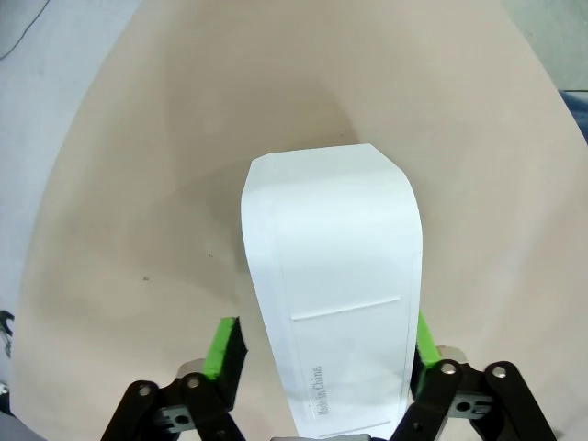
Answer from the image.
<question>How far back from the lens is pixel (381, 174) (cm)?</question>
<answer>9.0 cm, roughly.</answer>
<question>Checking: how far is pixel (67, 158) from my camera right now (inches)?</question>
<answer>That's 5.6 in.</answer>
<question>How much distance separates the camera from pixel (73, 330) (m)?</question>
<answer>Estimated at 0.191 m.</answer>
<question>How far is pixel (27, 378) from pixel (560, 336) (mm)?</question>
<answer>Somewhere around 497 mm.</answer>
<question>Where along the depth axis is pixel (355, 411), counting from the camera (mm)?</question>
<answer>It's 114 mm away.</answer>
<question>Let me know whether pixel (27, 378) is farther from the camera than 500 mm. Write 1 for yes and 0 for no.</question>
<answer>0</answer>
